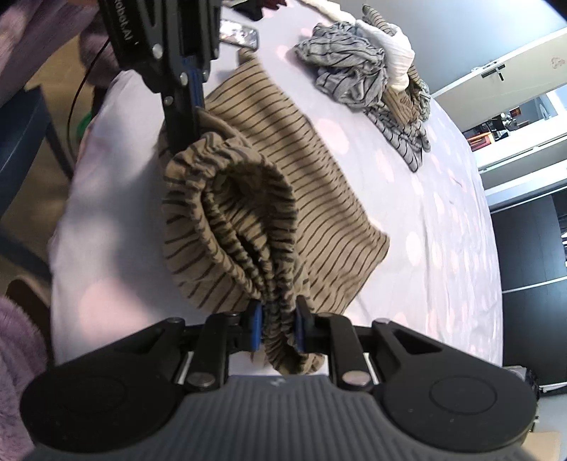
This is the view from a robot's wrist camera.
* **camera-nearest of the point at [279, 108] and the point at [402, 289]:** The point at [279, 108]
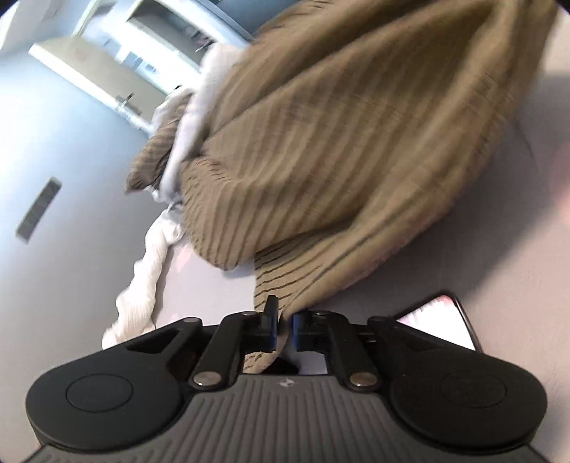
* **camera-nearest of the point at [91, 158] and the point at [218, 197]:** The point at [218, 197]
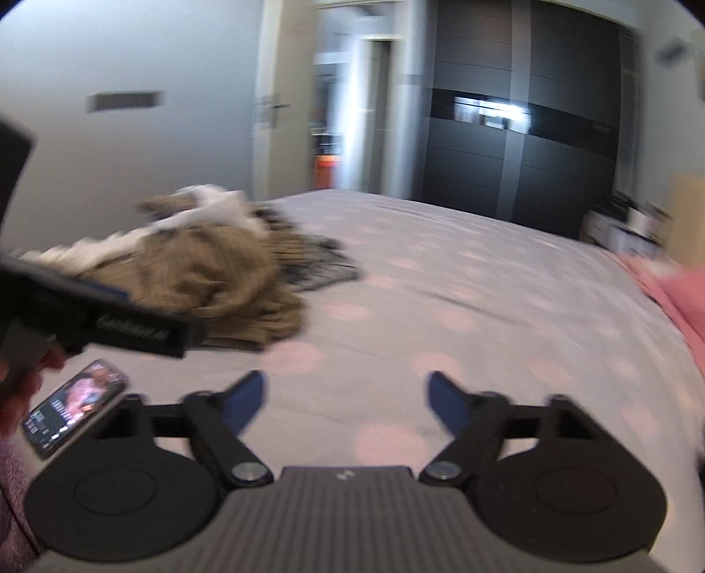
* **camera-nearest of the point at [523, 195] and the point at [86, 201]:** The point at [86, 201]
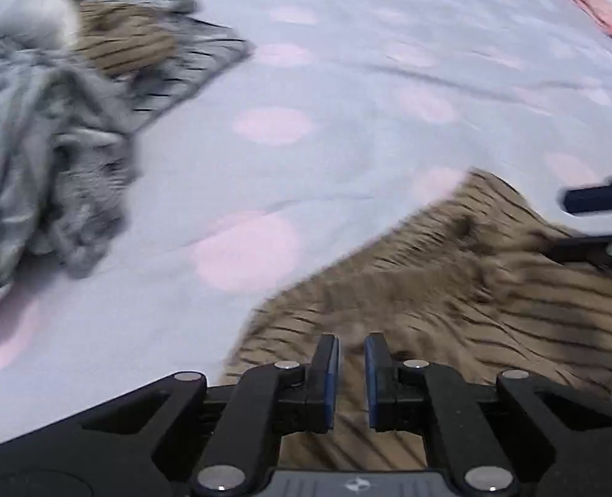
* **camera-nearest of the point at [571, 46] and the point at [61, 82]:** The point at [61, 82]
